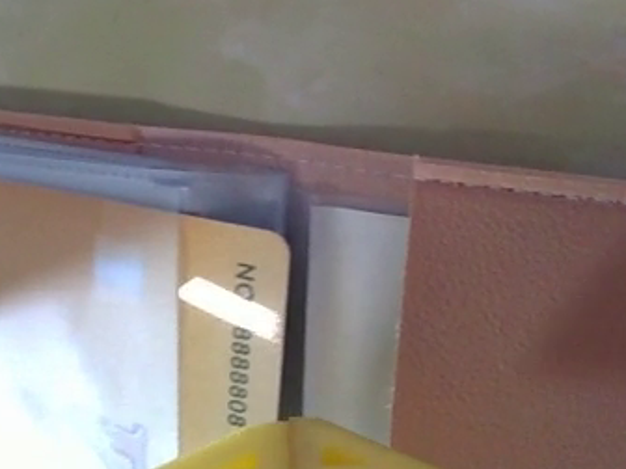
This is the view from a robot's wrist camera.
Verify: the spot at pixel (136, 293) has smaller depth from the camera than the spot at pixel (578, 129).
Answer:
no
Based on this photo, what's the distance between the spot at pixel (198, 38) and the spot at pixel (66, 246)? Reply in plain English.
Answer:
I get 4.1cm.
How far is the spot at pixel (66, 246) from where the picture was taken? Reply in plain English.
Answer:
The camera is 11.8cm from the spot at pixel (66, 246).
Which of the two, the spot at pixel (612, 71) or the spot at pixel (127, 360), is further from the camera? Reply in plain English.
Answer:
The spot at pixel (127, 360), it's more distant.
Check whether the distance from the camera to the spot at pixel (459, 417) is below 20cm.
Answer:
yes
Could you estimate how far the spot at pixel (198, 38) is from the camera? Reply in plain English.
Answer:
That's 10.9cm.
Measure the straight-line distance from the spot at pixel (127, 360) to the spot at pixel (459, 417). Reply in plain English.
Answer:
My estimate is 5.3cm.
